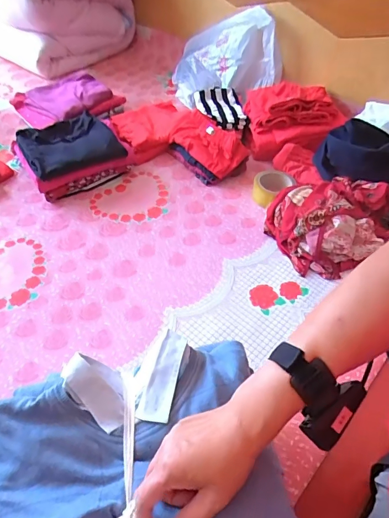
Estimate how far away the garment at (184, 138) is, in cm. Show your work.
Edges: (110, 120), (247, 159)
Physical span ≈ 37.8 cm
Span in pixels = √((247 − 110)² + (159 − 120)²) = 142 px
Focal length ≈ 380 px
Distance = focal length × physical span ÷ span in pixels = 380 × 37.8 ÷ 142 = 101.2 cm
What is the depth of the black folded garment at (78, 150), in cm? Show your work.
Edges: (24, 157), (112, 131)
Physical span ≈ 22.2 cm
Span in pixels = √((112 − 24)² + (157 − 131)²) = 92 px
Distance = focal length × physical span ÷ span in pixels = 380 × 22.2 ÷ 92 = 91.7 cm
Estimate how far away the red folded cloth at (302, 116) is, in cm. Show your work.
Edges: (246, 114), (348, 114)
Physical span ≈ 27.0 cm
Span in pixels = 348 − 246 = 102 px
Distance = focal length × physical span ÷ span in pixels = 380 × 27.0 ÷ 102 = 100.6 cm
